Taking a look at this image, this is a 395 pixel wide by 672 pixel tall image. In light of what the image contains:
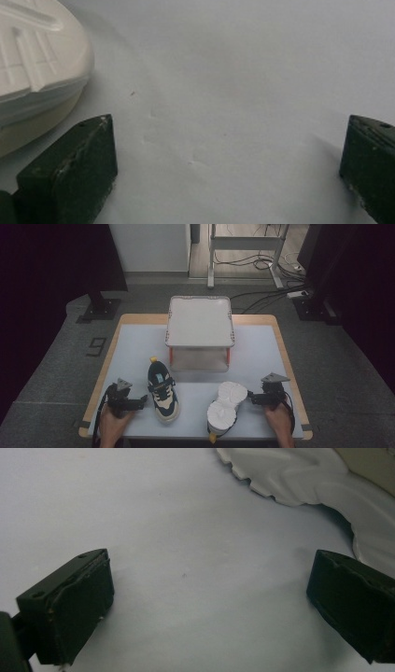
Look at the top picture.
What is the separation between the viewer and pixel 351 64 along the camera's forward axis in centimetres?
12.4

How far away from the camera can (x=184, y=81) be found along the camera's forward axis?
122 mm

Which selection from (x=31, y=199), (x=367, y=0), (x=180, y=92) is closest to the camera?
(x=31, y=199)

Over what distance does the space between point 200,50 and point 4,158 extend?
0.09 meters

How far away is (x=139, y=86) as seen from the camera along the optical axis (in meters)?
0.12

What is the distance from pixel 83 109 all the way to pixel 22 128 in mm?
32

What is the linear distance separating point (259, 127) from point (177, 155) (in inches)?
1.37

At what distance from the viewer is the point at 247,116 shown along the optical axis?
0.11m

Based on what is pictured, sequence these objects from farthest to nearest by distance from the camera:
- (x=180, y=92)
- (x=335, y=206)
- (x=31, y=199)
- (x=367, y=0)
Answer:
(x=367, y=0) > (x=180, y=92) > (x=335, y=206) > (x=31, y=199)

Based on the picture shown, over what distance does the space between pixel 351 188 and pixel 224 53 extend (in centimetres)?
7.6

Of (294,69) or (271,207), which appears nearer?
(271,207)

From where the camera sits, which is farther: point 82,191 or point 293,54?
point 293,54

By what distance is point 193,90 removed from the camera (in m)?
0.12

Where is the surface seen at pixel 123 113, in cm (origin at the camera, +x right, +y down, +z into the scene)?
(-3.1, 0.1, 11.6)

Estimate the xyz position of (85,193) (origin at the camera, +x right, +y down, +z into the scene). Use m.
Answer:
(-0.029, 0.021, 0.072)

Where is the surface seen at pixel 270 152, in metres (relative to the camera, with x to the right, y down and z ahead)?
(0.028, 0.016, 0.106)

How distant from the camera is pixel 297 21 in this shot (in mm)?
136

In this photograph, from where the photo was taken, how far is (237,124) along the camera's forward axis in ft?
0.37

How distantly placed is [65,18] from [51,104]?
0.04 metres

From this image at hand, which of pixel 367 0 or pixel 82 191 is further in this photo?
pixel 367 0

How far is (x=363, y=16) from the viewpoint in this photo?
0.447 feet

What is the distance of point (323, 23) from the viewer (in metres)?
0.14

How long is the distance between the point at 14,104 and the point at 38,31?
0.098ft
